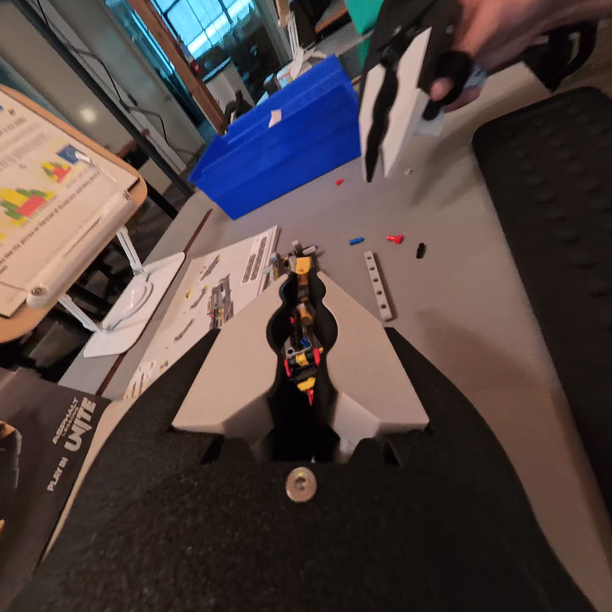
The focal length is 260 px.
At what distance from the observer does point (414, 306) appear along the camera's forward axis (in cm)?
21.6

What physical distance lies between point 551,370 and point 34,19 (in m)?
0.944

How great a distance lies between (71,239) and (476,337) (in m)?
0.490

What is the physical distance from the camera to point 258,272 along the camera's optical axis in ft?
1.158

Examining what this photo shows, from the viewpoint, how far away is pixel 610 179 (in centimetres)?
17.7

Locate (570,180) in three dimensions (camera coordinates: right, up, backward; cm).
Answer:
(19.6, 9.3, -19.0)

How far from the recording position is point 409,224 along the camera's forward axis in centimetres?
27.3

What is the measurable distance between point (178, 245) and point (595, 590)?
0.666 m

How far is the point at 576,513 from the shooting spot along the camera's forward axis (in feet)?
0.386

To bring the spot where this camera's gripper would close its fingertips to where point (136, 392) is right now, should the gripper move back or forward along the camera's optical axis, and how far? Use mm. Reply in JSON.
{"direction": "forward", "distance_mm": 171}

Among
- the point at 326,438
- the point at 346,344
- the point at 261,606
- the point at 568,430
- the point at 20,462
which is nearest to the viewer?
the point at 261,606

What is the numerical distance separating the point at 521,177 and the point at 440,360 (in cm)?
17.0

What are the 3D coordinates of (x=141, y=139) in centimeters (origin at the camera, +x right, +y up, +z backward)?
(-41.8, 42.4, -65.3)

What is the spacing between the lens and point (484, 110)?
0.322 metres

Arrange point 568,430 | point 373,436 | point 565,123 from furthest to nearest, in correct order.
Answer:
point 565,123 > point 568,430 > point 373,436

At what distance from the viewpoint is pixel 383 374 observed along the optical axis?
7.8cm

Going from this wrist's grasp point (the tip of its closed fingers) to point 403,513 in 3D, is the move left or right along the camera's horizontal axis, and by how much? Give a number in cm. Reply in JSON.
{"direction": "right", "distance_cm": 1.7}

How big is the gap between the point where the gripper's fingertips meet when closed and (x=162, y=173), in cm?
503.0

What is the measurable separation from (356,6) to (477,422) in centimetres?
133.0

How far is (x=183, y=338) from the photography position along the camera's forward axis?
34.5 centimetres

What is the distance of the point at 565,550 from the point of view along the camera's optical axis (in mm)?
113

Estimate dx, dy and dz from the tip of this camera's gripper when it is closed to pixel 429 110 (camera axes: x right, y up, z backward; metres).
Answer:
(0.108, 0.156, -0.071)

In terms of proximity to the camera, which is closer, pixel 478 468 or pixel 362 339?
pixel 478 468

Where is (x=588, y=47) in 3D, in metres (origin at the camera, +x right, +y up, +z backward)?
(0.810, 0.739, -0.735)

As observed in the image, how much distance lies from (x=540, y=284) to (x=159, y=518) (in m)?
0.221

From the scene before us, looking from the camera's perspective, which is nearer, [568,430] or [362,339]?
[362,339]

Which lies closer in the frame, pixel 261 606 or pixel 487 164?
pixel 261 606
